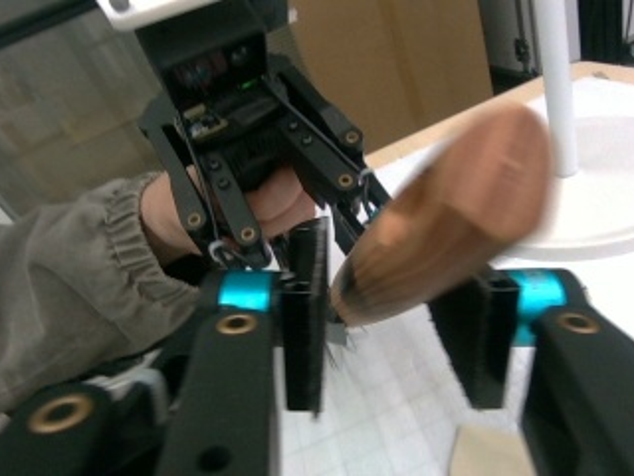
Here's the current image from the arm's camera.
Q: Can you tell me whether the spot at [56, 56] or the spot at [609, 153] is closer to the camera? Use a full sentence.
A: The nearer to the camera, of the spot at [56, 56] and the spot at [609, 153], is the spot at [609, 153].
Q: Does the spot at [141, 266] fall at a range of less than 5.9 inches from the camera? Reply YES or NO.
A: NO
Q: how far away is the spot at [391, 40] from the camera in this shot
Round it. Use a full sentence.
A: The spot at [391, 40] has a depth from the camera of 70 inches.
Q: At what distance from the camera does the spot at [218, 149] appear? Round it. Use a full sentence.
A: Measured from the camera, the spot at [218, 149] is 7 inches away.
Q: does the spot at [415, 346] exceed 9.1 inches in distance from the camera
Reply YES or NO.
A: YES
